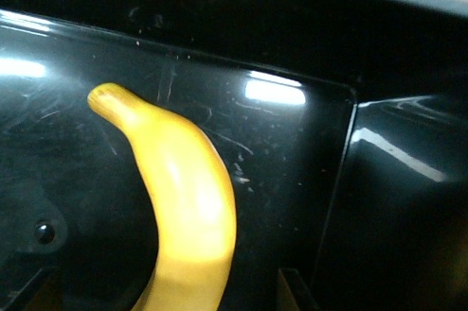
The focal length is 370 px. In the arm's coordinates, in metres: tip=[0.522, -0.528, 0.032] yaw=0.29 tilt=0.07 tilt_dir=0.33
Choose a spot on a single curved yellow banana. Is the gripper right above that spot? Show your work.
Single curved yellow banana: pixel (185, 243)
Going straight down, the gripper lands at: (169, 290)
Gap right in the image ≈ 0.007 m
Gap up in the image ≈ 0.023 m
Image right, in the arm's axes = (cos(yaw), sin(yaw)) = (cos(0.29), sin(0.29)) = (0.958, 0.286)
Image up, in the arm's axes = (-sin(yaw), cos(yaw)) = (-0.286, 0.958)
Move = gap right × image right + gap up × image up = 0.007 × (0.958, 0.286) + 0.023 × (-0.286, 0.958) = (0.000, 0.024) m
Goal = tip + move = (0.522, -0.528) + (0.000, 0.024) = (0.522, -0.504) m
Length of the move = √(0.000² + 0.024²) = 0.024 m
Lined up (within 0.02 m)? 0.024 ≥ 0.02, so no
